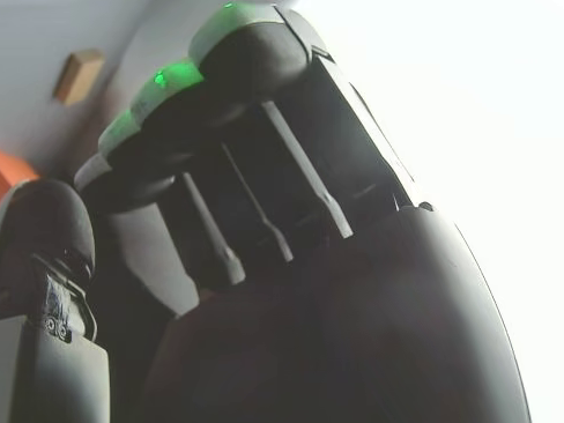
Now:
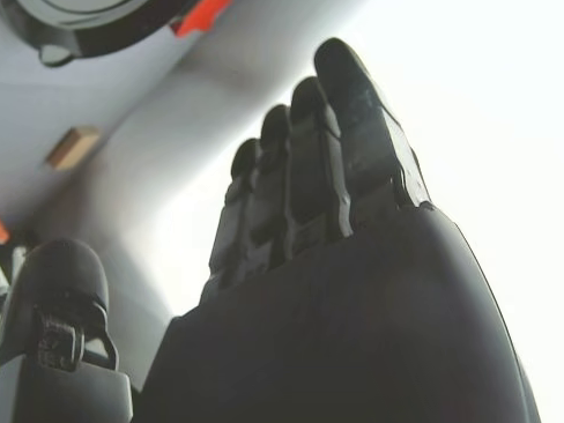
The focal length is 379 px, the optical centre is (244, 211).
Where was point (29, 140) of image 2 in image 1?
[25, 75]
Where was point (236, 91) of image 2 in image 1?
out of view
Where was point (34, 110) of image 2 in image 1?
[16, 38]
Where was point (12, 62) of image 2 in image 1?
out of view
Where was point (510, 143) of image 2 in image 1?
out of view
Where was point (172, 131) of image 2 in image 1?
[186, 43]
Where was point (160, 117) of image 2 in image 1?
[170, 28]
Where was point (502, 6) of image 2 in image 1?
out of view
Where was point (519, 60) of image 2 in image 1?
out of view
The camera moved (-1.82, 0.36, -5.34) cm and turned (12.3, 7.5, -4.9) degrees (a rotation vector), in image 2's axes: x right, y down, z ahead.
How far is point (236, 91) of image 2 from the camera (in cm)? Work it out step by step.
In image 1: out of view, so can't triangulate
Estimated depth ≈ 51.0 cm
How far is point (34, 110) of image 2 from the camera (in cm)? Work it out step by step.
In image 1: (16, 38)
Lens distortion: small
With the camera's turn undone = (16, 38) rotated by (-12.3, -7.5, 4.9) degrees = (-23, 98)
Parallax in x = -23 - 34 = -57 px
Pixels from centre = -23 - 244 = -267 px
Depth = (focal length × move right - pixels from centre × move ahead) / parallax = (379 × (-1.82) - (-267) × (-5.34)) / (-57) = (-689.78 - 1425.78) / (-57) = -2115.56 / (-57) = 37.1 cm
